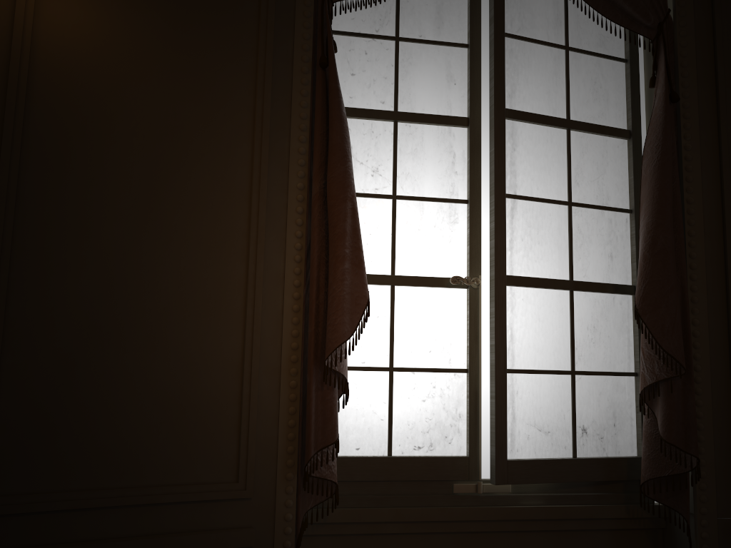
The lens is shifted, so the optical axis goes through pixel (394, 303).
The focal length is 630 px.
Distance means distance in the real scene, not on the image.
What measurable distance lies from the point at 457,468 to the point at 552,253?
849mm

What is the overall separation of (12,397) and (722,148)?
7.63 ft

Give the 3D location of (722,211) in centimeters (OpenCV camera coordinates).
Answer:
(114, -32, 220)

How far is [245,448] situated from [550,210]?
136 cm

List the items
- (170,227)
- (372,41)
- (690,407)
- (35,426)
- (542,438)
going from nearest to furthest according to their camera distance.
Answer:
(35,426) < (170,227) < (690,407) < (542,438) < (372,41)

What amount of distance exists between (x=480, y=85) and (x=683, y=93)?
2.38 ft

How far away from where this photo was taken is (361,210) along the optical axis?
2.31 meters

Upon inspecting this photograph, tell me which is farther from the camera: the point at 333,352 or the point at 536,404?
the point at 536,404

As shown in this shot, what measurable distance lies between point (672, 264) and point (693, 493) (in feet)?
2.51

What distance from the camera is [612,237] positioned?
7.95ft

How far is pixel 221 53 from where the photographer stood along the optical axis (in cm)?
195

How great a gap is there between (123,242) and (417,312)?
1.01 m

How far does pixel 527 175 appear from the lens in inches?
91.7

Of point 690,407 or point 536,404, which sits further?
point 536,404

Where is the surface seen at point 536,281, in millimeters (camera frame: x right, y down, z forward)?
(510, -78, 2278)

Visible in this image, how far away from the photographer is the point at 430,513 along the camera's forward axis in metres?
2.16

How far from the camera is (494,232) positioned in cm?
223

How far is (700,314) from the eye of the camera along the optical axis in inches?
85.0

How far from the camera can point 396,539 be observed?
2179 millimetres

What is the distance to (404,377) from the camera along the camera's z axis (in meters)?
2.25

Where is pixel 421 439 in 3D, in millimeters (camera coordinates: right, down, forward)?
(95, 483, 2235)

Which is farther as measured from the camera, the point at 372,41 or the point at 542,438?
the point at 372,41

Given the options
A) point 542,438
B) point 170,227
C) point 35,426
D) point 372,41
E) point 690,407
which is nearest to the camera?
point 35,426
